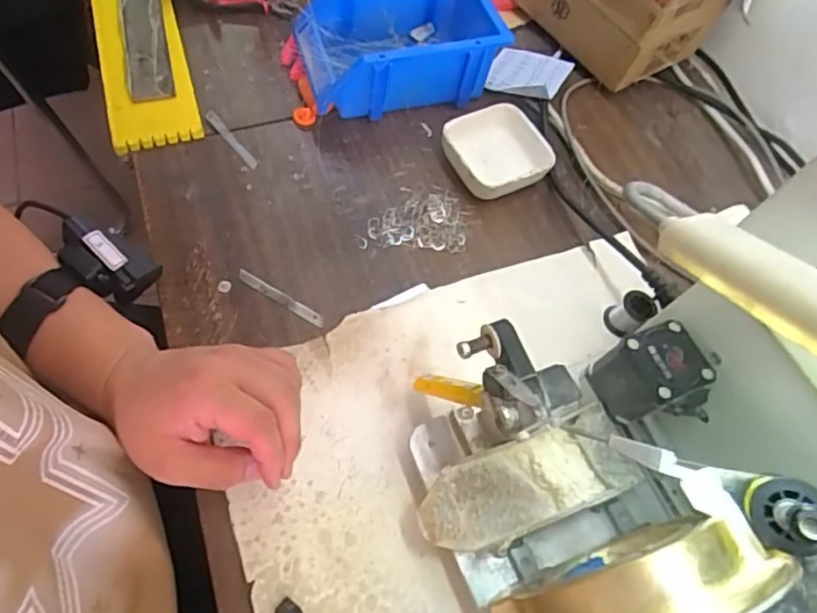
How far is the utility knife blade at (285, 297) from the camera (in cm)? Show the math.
Opposite edges: (238, 273), (323, 324)
Real span: about 8.0 cm
Span in pixels = sqrt((323 - 238)^2 + (324 - 273)^2) = 99 px
Focal length: about 600 px
Distance = focal length * real span / span in pixels = 600 * 8.0 / 99 = 48.5 cm
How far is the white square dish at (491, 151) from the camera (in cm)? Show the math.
Opposite edges: (453, 170), (537, 128)
Real span: about 8.6 cm
Span in pixels = sqrt((537 - 453)^2 + (170 - 128)^2) = 94 px
Distance = focal length * real span / span in pixels = 600 * 8.6 / 94 = 54.9 cm
